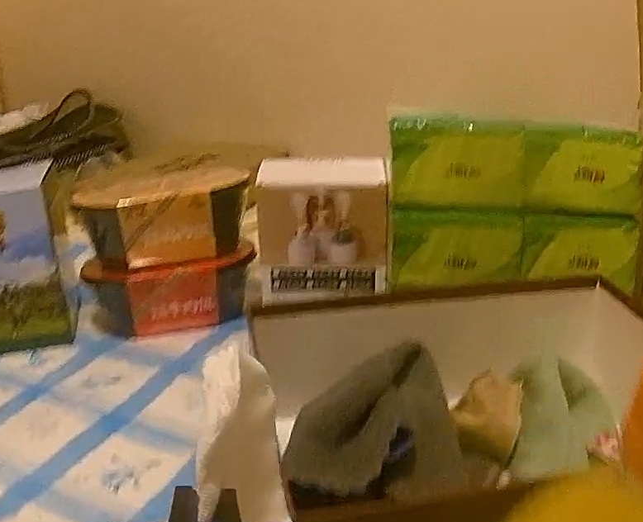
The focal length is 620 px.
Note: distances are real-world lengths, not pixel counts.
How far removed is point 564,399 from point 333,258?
0.902ft

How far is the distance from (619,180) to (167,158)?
92.9cm

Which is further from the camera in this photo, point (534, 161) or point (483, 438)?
point (534, 161)

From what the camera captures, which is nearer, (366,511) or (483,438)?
(366,511)

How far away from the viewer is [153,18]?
130.5 cm

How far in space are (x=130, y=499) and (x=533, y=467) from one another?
0.32 metres

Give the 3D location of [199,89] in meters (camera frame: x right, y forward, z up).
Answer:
(-0.259, 1.327, 0.388)

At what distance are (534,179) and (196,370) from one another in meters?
0.39

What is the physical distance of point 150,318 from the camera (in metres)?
0.68

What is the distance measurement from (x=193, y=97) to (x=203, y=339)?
0.81 m

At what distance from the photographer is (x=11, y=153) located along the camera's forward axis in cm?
115.1

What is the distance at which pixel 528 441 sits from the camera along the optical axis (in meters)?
0.45

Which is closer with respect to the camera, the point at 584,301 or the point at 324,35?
the point at 584,301

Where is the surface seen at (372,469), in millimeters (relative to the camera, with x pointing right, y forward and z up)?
(36, 387, -134)

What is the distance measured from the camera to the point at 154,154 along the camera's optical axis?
4.190 feet

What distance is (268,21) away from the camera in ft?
3.96

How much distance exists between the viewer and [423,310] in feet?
1.71

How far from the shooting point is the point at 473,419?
46.1 centimetres

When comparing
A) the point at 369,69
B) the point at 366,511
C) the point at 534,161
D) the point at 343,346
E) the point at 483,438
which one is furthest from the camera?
the point at 369,69

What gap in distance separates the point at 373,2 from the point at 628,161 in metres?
0.71

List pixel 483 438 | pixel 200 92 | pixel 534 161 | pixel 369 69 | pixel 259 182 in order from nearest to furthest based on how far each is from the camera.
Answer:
pixel 483 438 → pixel 534 161 → pixel 259 182 → pixel 369 69 → pixel 200 92

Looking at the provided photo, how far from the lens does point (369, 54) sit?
1.16m

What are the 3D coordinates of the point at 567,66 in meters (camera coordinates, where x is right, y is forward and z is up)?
(0.448, 1.009, 0.354)
